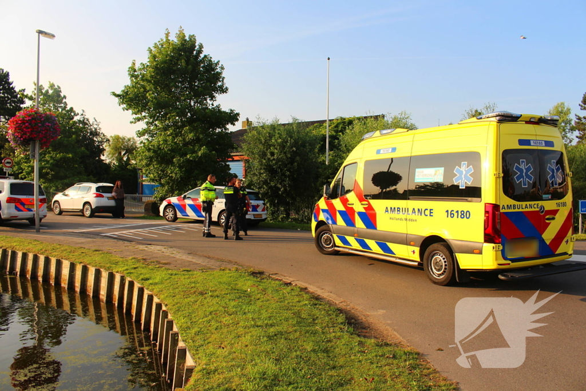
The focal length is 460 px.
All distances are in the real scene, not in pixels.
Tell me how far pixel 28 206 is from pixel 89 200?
410 cm

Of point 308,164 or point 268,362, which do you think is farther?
point 308,164

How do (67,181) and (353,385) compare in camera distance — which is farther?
(67,181)

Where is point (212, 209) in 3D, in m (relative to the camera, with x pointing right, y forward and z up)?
(-2.61, 14.75, -0.44)

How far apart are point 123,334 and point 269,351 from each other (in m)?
3.34

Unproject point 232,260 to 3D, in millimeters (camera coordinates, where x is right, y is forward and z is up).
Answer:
(-1291, 9797, -1396)

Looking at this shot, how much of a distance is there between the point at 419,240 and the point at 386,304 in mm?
1638

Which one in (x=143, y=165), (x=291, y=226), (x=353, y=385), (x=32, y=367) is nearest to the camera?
(x=353, y=385)

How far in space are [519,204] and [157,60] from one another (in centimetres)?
1943

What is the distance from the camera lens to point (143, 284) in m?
7.16

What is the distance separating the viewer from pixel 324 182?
62.7 feet

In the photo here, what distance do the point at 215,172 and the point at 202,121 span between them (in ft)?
8.84

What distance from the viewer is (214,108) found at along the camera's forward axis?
2278cm

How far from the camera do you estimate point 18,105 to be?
48.0m

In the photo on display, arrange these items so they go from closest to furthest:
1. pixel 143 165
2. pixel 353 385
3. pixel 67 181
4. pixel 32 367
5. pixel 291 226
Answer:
1. pixel 353 385
2. pixel 32 367
3. pixel 291 226
4. pixel 143 165
5. pixel 67 181

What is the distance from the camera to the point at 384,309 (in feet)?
20.3

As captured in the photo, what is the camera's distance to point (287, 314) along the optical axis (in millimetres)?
5469

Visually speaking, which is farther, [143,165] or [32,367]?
[143,165]

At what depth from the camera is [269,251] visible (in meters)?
11.1

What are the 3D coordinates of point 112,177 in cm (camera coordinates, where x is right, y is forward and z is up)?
(-1619, 4106, 159)

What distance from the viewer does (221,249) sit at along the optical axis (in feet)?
37.2

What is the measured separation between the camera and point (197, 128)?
22016mm

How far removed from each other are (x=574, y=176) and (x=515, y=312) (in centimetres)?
1466
